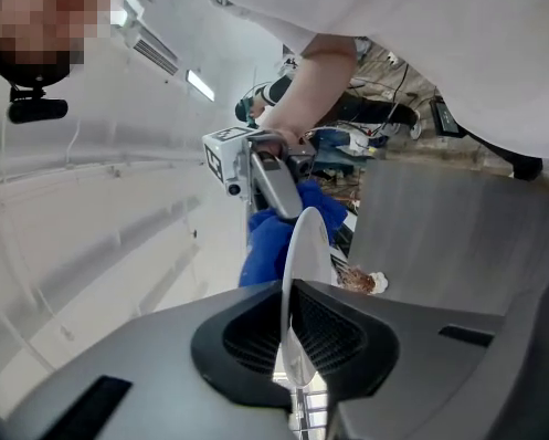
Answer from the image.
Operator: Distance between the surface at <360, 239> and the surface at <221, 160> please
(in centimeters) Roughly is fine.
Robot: about 112cm
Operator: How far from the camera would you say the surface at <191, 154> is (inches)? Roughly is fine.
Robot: about 139in
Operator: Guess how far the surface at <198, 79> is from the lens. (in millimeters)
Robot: about 2202mm
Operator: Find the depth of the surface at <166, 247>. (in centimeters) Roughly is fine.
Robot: about 357cm
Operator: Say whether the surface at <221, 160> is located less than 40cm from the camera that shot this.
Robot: yes
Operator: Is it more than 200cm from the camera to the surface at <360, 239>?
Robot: no
